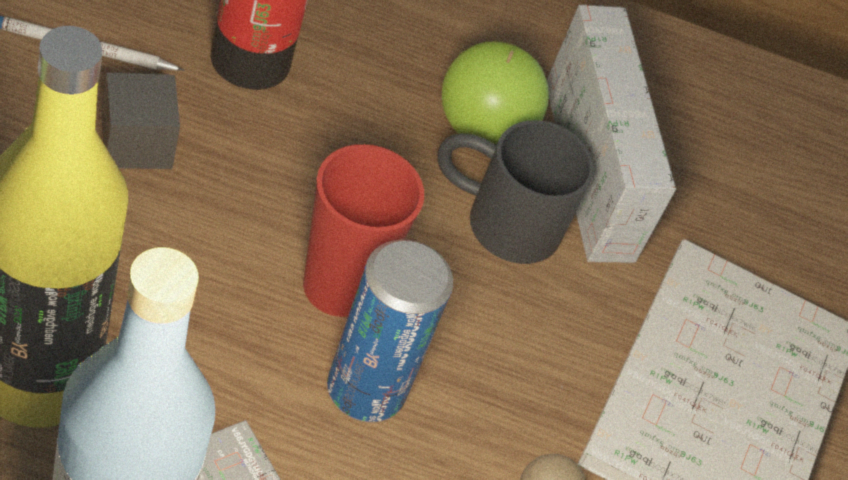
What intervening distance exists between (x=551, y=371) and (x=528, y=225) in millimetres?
101

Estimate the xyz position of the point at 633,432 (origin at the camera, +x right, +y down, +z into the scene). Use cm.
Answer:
(13.7, 12.6, 113.5)

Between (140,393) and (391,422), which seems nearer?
(140,393)

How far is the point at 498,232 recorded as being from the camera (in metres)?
1.200

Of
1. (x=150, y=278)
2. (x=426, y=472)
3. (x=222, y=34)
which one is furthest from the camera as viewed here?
(x=222, y=34)

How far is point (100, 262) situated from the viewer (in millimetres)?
942

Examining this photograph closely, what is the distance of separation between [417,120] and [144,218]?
22.6 centimetres

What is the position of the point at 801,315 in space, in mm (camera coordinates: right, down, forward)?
(267, 53, 1227)

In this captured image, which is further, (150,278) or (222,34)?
(222,34)

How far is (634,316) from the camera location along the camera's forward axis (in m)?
1.214

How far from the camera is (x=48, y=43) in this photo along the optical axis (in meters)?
0.844

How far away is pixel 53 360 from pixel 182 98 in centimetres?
29.6

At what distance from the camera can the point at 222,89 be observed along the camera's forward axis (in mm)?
1252

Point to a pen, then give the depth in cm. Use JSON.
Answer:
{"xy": [107, 48], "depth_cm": 123.9}

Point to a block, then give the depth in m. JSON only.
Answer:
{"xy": [141, 120], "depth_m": 1.158}

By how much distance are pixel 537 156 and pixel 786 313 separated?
0.208m

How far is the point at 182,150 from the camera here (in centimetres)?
121.0

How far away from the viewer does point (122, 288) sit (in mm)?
1131

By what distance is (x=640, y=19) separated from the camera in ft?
4.582
